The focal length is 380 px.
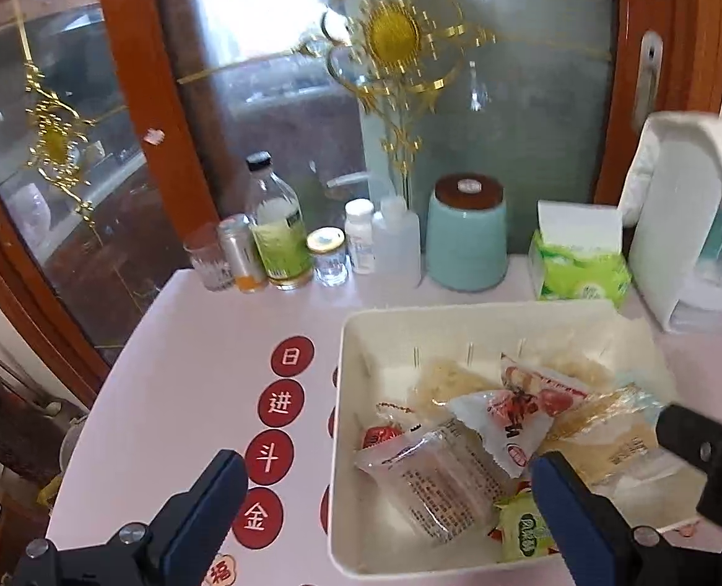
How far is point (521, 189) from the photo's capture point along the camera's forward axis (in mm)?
517

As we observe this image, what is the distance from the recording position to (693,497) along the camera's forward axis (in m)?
0.187

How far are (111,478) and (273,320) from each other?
0.299m

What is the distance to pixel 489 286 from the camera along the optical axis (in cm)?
48.9

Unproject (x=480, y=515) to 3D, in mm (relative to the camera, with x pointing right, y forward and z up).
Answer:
(92, 247, -169)

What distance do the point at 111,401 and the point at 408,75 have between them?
0.580 metres

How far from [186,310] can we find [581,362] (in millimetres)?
545

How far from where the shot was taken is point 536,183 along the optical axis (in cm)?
50.7

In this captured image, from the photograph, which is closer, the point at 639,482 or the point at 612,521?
the point at 612,521

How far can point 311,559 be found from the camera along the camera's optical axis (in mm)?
268

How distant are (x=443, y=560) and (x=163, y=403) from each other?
372 millimetres

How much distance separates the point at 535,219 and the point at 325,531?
0.515 metres

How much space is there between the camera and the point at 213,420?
394 millimetres

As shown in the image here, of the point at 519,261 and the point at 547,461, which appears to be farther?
the point at 519,261

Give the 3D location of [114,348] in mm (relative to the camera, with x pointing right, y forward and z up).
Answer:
(-714, 929, -131)

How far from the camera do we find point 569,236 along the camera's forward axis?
440mm

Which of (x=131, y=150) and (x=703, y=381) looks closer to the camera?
(x=703, y=381)

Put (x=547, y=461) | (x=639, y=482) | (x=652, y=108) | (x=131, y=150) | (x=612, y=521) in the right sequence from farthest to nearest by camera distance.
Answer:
(x=131, y=150) > (x=652, y=108) > (x=639, y=482) > (x=547, y=461) > (x=612, y=521)

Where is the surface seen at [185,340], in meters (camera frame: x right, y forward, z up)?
(-0.252, 0.503, -0.060)

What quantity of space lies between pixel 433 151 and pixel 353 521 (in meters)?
0.457

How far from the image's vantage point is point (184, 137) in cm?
48.1

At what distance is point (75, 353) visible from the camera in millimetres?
949

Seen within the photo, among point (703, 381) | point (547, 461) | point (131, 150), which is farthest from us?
point (131, 150)
